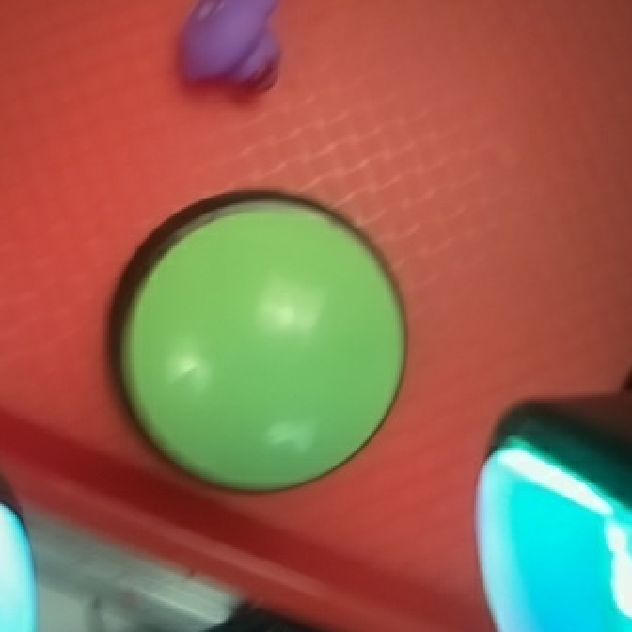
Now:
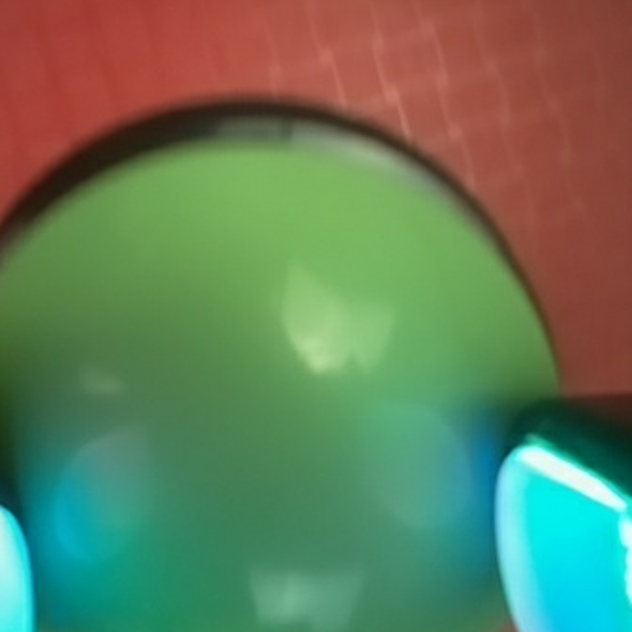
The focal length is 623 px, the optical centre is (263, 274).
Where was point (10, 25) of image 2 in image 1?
[124, 165]
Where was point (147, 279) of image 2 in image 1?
[222, 271]
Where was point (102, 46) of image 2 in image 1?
[172, 171]
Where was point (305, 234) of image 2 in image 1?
[284, 246]
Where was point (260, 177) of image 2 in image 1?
[263, 226]
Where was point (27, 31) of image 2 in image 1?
[133, 167]
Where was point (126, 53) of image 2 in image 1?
[184, 174]
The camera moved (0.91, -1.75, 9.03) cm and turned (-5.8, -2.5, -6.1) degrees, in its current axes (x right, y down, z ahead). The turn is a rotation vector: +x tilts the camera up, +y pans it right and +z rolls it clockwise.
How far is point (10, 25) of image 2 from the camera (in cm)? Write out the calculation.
In image 1: (124, 165)
Lens distortion: too large to triangulate
Depth ≈ 9.1 cm
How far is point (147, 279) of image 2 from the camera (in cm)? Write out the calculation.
In image 1: (222, 271)
Lens distortion: small
Without the rotation = (222, 271) rotated by (5.8, 2.5, 6.1) degrees = (253, 205)
Parallax in x = 253 - 147 = 106 px
Pixels from centre = 253 - 263 = -10 px
Depth = (focal length × move right - pixels from centre × move ahead) / parallax = (623 × 0.91 - (-10) × 9.03) / 106 = (566.93 - (-90.3)) / 106 = 657.23 / 106 = 6.2 cm
